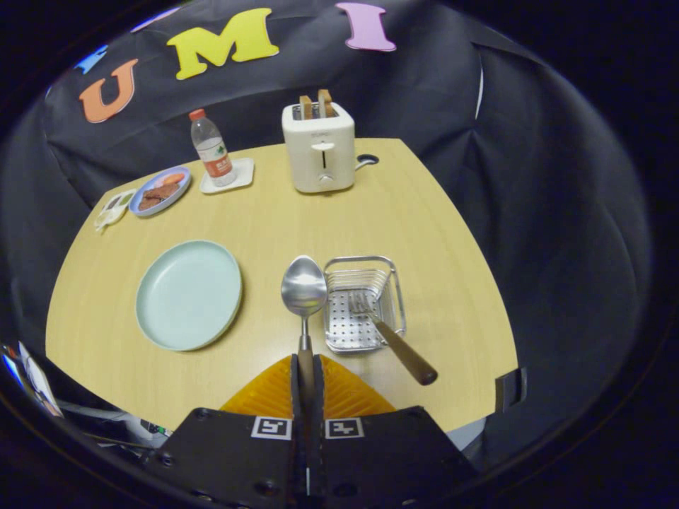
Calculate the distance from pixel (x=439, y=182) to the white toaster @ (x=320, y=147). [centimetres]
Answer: 70.1 centimetres
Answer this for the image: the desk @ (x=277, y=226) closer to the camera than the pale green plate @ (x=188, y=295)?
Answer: No
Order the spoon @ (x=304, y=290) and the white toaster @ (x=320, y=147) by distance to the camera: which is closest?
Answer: The spoon
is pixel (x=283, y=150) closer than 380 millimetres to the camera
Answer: No
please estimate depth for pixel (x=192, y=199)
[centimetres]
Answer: 45.0 centimetres
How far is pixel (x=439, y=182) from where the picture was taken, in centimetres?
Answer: 84.8 centimetres
